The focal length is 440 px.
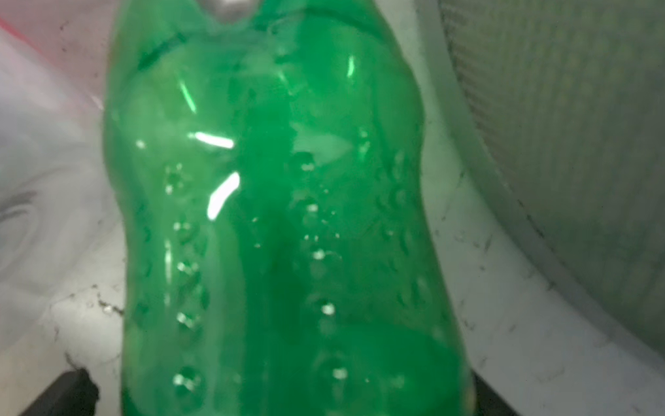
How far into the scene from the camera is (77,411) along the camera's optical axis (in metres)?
0.088

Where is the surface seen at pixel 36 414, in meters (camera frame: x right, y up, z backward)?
(-0.053, -0.034, -0.076)

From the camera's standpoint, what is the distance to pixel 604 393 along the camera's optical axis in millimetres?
126

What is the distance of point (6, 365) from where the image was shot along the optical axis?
0.364ft

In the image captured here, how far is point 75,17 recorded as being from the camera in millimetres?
116

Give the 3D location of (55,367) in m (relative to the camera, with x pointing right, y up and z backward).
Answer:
(-0.074, -0.039, -0.112)

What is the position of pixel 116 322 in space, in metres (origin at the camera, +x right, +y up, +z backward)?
(-0.058, -0.028, -0.114)

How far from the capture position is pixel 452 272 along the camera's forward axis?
12.4cm

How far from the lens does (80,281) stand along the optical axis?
0.372 feet

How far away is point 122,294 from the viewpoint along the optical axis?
0.375 feet

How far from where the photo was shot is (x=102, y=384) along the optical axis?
113 millimetres

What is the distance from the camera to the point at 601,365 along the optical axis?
12.6 centimetres
